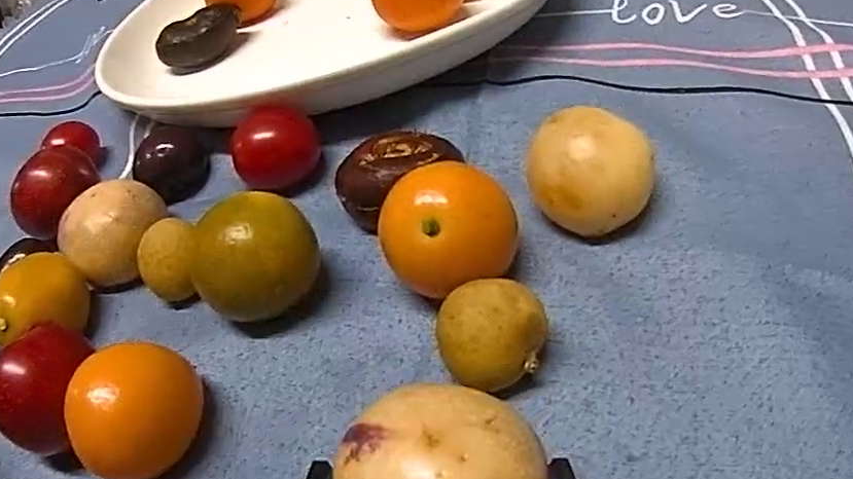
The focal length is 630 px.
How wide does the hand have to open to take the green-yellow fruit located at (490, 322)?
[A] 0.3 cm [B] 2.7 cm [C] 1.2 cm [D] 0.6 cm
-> [B]
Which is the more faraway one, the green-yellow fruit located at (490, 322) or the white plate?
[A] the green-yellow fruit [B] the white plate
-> [B]
